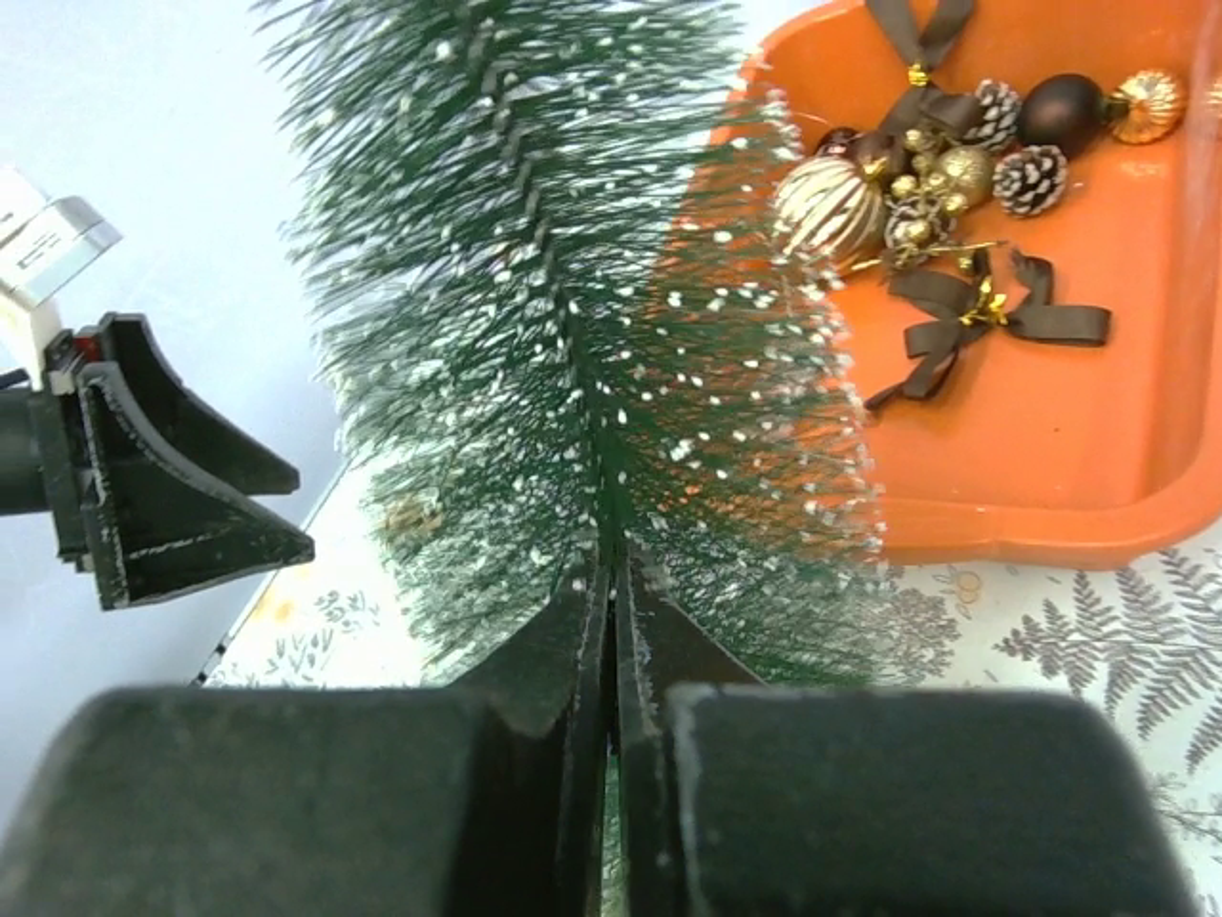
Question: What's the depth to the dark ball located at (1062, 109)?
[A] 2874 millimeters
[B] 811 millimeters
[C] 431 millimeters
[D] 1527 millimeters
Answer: [C] 431 millimeters

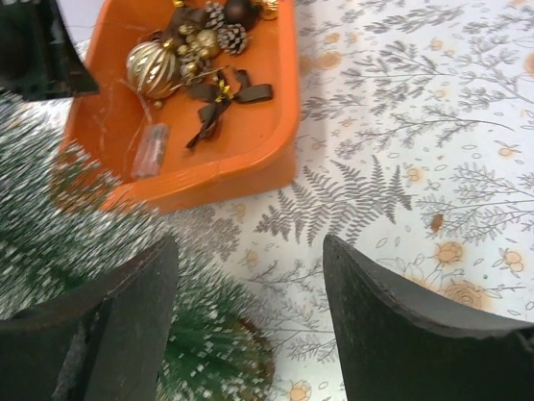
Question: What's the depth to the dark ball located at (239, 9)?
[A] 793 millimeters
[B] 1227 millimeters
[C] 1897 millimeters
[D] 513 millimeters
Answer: [D] 513 millimeters

